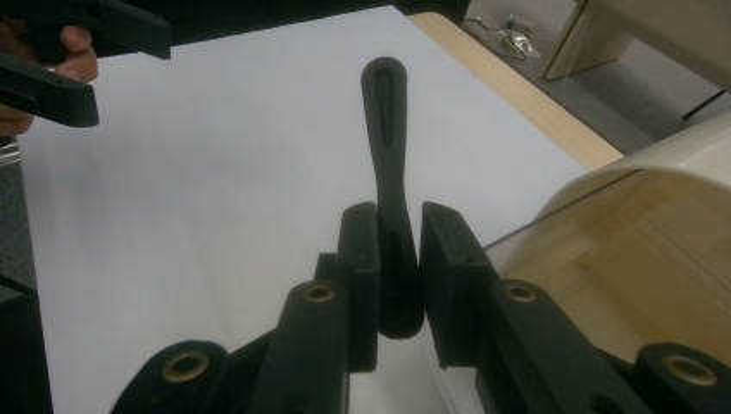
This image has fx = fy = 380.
Range to pixel (21, 147) in centimetres?
34.3

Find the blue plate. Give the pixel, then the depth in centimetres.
Blue plate not visible

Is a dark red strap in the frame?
No

Could you work out the distance between pixel (174, 238) and pixel (409, 95) in centimetres?
30.1

Is a slim black handle visible?
Yes

